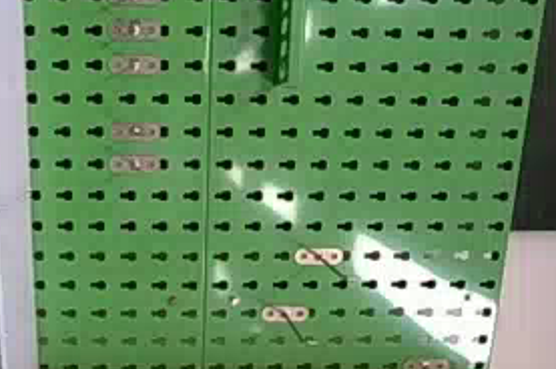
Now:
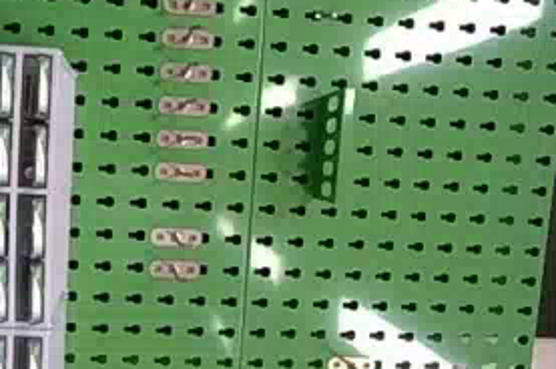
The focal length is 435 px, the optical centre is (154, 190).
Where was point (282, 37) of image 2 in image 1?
out of view
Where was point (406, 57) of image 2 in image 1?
out of view
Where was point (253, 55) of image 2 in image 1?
out of view
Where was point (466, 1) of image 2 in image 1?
out of view
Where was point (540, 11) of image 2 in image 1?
out of view
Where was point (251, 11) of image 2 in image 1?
out of view
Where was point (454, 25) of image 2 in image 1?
out of view
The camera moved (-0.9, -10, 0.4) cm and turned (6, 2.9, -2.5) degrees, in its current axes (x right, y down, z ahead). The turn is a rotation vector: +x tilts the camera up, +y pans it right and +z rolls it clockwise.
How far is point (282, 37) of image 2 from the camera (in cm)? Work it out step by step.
Same point in image 1: out of view, so can't triangulate
Estimated depth ≈ 74.8 cm
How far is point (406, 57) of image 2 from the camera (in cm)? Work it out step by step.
Same point in image 1: out of view, so can't triangulate
Estimated depth ≈ 77.5 cm
